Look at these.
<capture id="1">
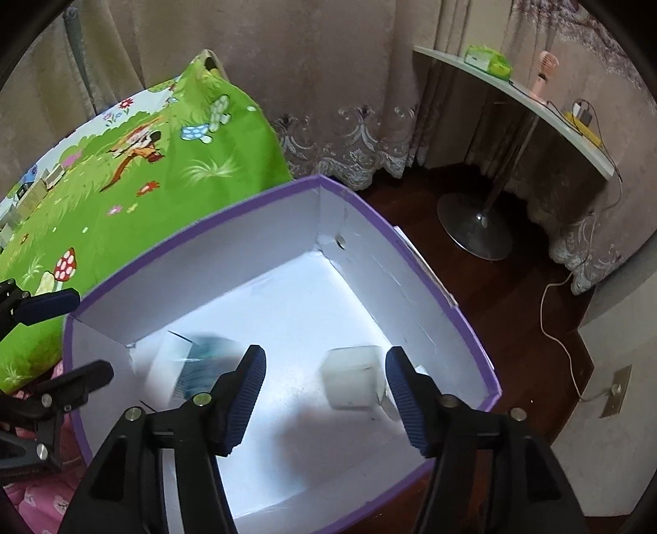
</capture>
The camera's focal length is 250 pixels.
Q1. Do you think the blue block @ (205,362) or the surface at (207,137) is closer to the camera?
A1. blue block @ (205,362)

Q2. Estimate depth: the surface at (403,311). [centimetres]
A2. 22.1

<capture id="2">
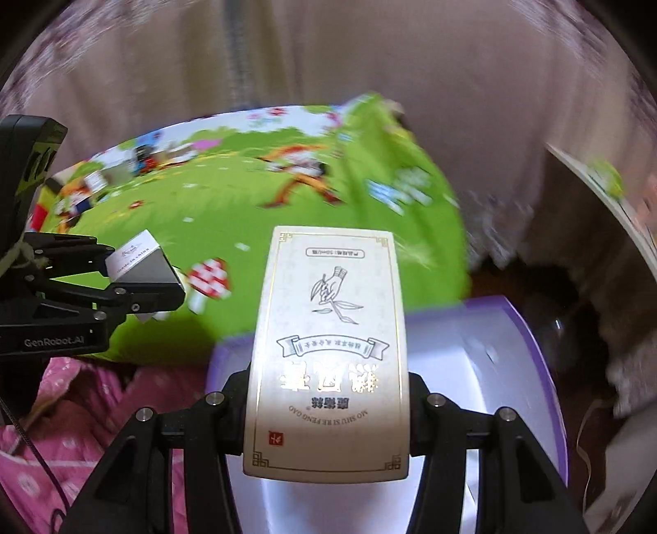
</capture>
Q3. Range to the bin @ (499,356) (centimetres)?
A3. 24.5

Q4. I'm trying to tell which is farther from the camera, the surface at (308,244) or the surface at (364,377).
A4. surface at (308,244)

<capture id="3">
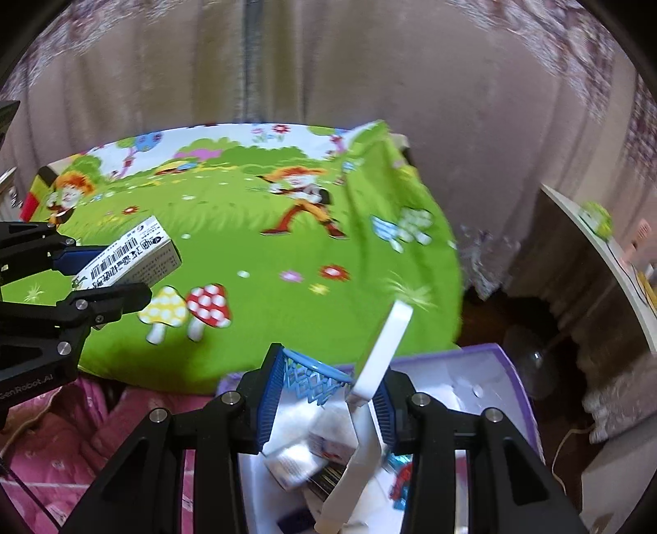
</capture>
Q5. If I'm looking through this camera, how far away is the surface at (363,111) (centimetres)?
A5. 56.6

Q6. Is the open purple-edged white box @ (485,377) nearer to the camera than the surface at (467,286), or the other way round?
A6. open purple-edged white box @ (485,377)

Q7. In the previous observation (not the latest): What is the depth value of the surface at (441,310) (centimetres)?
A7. 22.2

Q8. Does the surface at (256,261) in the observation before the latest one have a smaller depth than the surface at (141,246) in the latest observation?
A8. No.

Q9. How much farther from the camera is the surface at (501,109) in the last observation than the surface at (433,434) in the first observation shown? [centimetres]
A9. 38.8

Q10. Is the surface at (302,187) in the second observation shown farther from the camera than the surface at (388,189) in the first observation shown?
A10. No.

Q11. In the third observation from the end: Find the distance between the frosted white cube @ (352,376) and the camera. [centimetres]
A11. 24.5

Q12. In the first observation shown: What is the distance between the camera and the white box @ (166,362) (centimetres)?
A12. 20.6

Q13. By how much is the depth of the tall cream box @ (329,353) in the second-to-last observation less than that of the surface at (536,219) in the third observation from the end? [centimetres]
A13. 90.2

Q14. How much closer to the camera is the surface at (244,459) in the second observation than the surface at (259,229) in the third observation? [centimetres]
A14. 28.4

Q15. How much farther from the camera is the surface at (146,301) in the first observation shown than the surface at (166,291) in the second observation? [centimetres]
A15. 8.7

